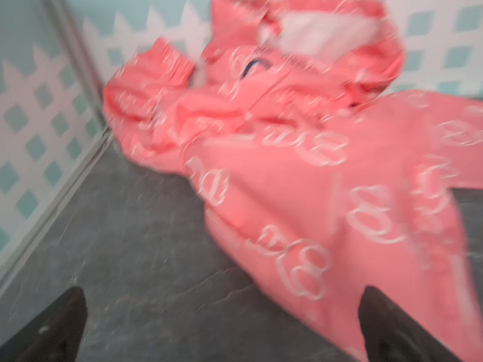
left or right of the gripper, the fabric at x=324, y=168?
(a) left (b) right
b

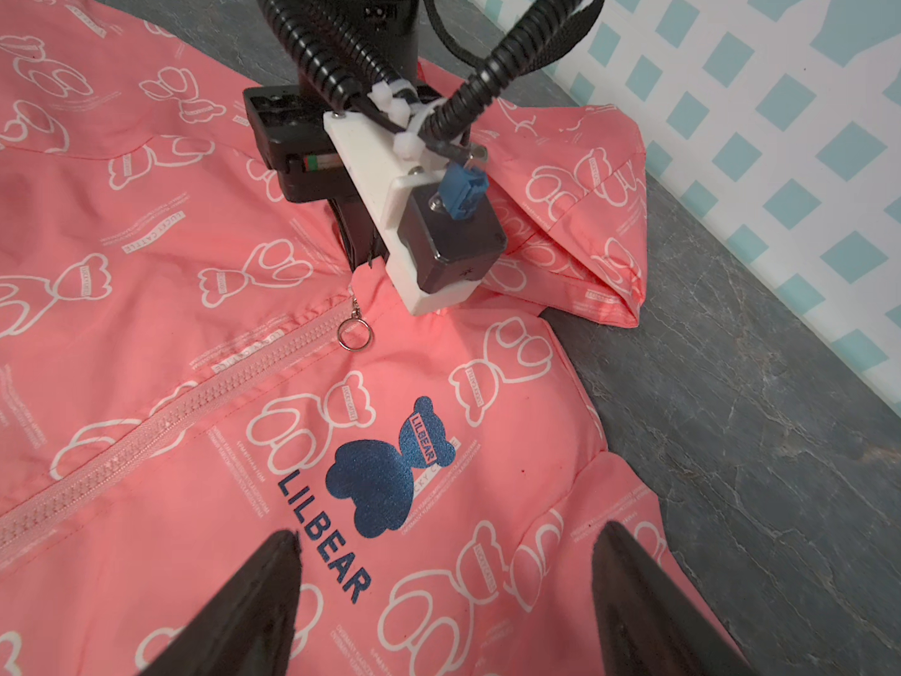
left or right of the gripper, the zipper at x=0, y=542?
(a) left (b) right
a

